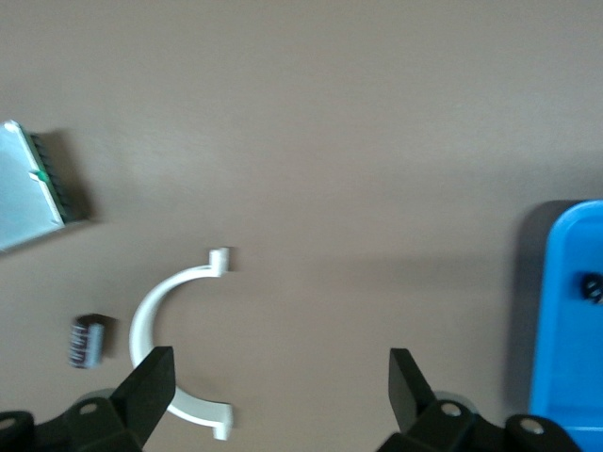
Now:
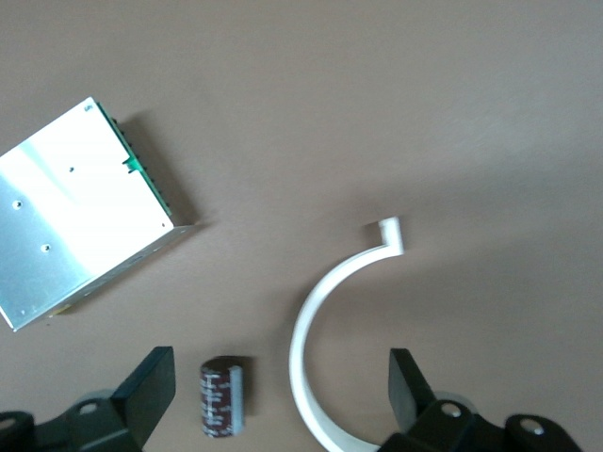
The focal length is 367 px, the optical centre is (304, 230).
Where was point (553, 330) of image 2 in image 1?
[325, 347]
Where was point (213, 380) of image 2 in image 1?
[79, 330]
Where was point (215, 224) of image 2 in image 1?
[103, 222]
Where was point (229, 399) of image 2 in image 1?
[88, 345]
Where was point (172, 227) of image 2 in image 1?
[64, 224]
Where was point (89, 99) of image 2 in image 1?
[11, 121]
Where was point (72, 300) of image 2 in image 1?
out of view
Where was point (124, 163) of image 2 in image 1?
[32, 173]
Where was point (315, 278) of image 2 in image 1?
[167, 275]
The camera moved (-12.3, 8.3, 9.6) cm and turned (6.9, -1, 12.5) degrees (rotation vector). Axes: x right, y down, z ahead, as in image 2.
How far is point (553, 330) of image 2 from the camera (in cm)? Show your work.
Same point in image 1: (325, 347)
Lens distortion: small
With the camera's turn undone = (325, 347) rotated by (-6.9, 1, -12.5) degrees = (364, 389)
Disparity in x = 364 - 553 = -189 px
Pixels from centre = 364 - 304 = 60 px
Depth = (focal length * move right - pixels from centre * move ahead) / disparity = (367 * (-12.3) - 60 * 9.6) / (-189) = (-4514.1 - 576) / (-189) = -5090.1 / (-189) = 26.9 cm
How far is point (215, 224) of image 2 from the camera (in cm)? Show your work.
Same point in image 1: (103, 222)
Lens distortion: small
With the camera's turn undone = (103, 222) rotated by (-6.9, 1, -12.5) degrees = (117, 309)
Disparity in x = 117 - 215 = -98 px
Pixels from centre = 117 - 304 = -187 px
Depth = (focal length * move right - pixels from centre * move ahead) / disparity = (367 * (-12.3) - (-187) * 9.6) / (-98) = (-4514.1 - (-1795.2)) / (-98) = -2718.9 / (-98) = 27.7 cm
